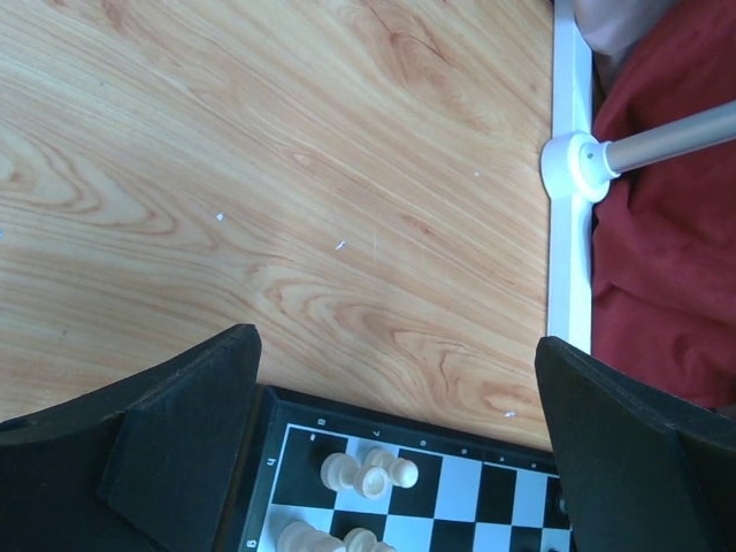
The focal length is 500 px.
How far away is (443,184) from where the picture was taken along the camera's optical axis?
0.315 metres

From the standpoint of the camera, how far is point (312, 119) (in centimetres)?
26.4

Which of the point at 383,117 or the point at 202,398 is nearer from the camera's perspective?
the point at 202,398

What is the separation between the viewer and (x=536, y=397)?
34.2 centimetres

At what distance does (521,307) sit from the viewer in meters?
0.346

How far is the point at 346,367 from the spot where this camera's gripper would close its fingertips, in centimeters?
11.2

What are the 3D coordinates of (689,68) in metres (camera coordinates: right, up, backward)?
(0.237, 0.153, -0.350)

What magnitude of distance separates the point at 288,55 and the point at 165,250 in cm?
12.2

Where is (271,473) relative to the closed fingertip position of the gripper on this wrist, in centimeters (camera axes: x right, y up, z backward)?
(-4.8, -6.2, -6.0)

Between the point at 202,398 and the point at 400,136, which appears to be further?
the point at 400,136

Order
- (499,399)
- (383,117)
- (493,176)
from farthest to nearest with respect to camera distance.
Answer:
(493,176) → (499,399) → (383,117)

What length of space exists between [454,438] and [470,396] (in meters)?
0.040

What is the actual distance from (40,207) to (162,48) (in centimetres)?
8.7

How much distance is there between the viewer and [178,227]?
0.217 meters

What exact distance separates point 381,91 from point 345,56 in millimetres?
28

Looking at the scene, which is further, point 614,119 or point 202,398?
point 614,119

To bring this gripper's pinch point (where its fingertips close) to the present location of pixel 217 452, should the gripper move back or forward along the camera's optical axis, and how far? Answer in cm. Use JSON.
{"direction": "back", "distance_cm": 2.9}

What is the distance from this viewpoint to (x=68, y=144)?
7.74 inches

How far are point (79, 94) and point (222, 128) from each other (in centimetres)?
5.7

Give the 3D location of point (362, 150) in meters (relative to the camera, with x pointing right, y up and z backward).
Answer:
(-0.003, 0.071, -0.280)

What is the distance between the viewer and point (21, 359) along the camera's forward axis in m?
0.179

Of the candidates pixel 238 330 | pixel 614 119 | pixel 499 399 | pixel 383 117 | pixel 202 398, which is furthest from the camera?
pixel 614 119

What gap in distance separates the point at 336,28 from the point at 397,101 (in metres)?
0.053

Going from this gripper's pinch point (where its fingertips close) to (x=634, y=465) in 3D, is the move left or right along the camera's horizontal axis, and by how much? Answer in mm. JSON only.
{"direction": "right", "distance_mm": 38}

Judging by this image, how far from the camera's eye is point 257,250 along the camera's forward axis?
0.774 ft

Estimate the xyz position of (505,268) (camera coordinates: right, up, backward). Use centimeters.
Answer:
(9.6, 0.5, -34.1)

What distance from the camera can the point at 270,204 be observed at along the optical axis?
243mm
